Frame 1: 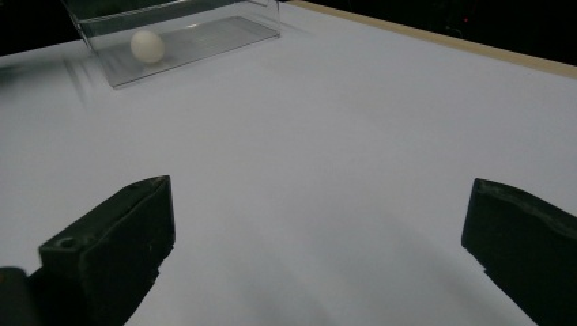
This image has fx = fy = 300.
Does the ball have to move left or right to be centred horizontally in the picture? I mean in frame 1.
right
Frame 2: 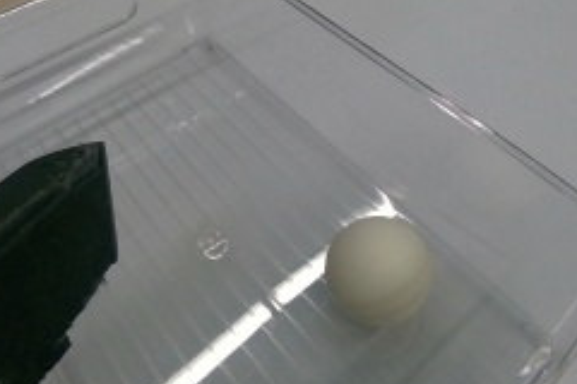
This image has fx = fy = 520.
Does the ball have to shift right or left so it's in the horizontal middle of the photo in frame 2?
left
